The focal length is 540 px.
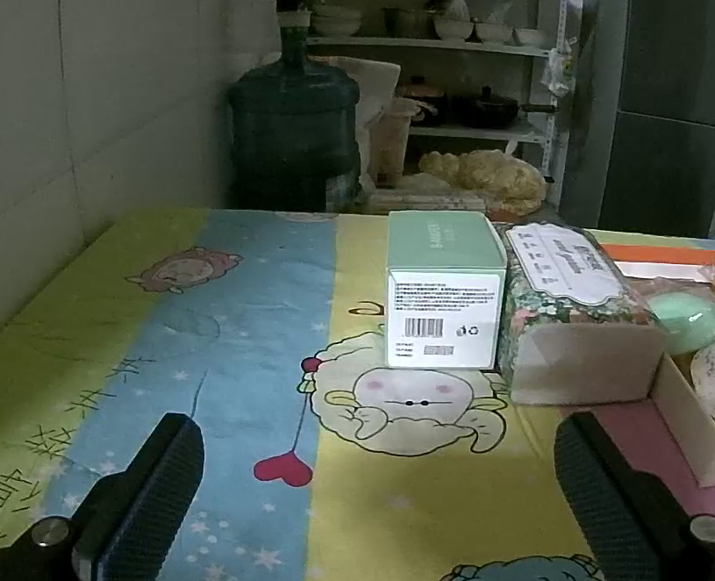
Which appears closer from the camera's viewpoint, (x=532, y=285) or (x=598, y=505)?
(x=598, y=505)

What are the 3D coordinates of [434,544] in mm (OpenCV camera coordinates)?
(31, 106, 206)

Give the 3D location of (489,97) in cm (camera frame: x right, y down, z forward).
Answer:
(53.5, -78.2, 204.8)

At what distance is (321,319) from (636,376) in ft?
0.666

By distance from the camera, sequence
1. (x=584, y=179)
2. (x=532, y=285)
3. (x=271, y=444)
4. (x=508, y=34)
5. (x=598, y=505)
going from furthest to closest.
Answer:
1. (x=584, y=179)
2. (x=508, y=34)
3. (x=532, y=285)
4. (x=271, y=444)
5. (x=598, y=505)

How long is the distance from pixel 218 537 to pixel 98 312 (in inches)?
8.72

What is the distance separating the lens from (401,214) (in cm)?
35.2

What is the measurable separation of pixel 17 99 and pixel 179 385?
27.2 cm

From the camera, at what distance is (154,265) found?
0.432 metres

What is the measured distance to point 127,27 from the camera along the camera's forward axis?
0.531m

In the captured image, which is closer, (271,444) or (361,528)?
(361,528)

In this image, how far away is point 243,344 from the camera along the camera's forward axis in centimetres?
33.3

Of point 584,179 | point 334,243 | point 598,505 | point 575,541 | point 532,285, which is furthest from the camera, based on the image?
point 584,179

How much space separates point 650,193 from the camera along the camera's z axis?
6.232ft

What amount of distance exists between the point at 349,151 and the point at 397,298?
0.837 m

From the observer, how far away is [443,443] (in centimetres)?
25.8

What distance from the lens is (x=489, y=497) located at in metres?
0.227

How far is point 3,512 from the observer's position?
201 mm

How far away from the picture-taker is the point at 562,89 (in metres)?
1.823

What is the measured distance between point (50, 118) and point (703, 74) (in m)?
2.140

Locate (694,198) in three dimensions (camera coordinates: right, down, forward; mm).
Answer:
(1409, -376, 1919)

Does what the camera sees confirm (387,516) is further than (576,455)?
Yes

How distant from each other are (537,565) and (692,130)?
214.1cm
